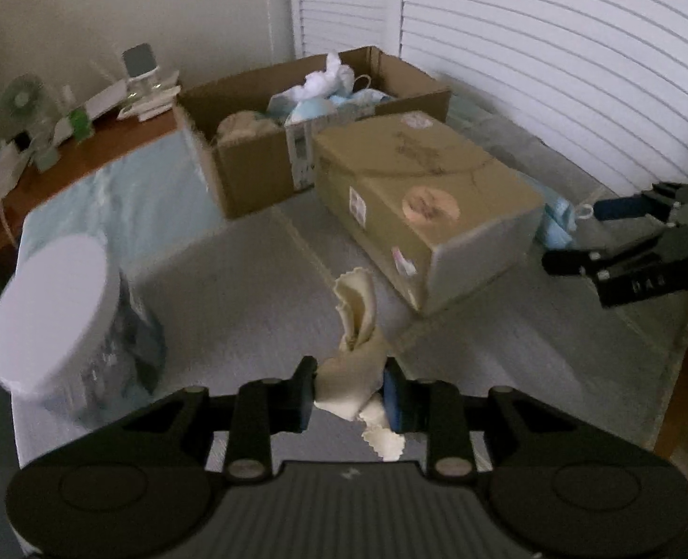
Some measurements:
Q1. Who's farther from the camera here, the spot at pixel [230, 136] or the spot at pixel [238, 100]? Answer in a sentence.
A1. It's the spot at pixel [238, 100].

Q2. Compute the norm of the vector from the spot at pixel [238, 100] to the spot at pixel [235, 301]. Report lengths in cm. Tell me briefly.
A2. 21.8 cm or so.

Q3. Which sits closer to the camera, the spot at pixel [529, 367] or the spot at pixel [235, 301], in this frame? Answer in a sentence.
A3. The spot at pixel [529, 367] sits closer.

Q4. Of the spot at pixel [543, 111] and the spot at pixel [492, 350], which one is farther from the camera? Answer in a sentence.
A4. The spot at pixel [543, 111] is the farther one.

Q5. Please tell me the depth of the spot at pixel [571, 309] as seen from the camera. Report lengths in cm. Tell me briefly.
A5. Around 20.0 cm.

Q6. Judging from the image, how far is the spot at pixel [529, 367] from the spot at pixel [543, 111]? Report lengths in cm. Tell me briefly.
A6. Close to 31.9 cm.

Q7. Roughly how far is the spot at pixel [230, 136] from the spot at pixel [492, 350] in the actual scene? Report lengths in cm. Tell me briefly.
A7. Around 23.5 cm.

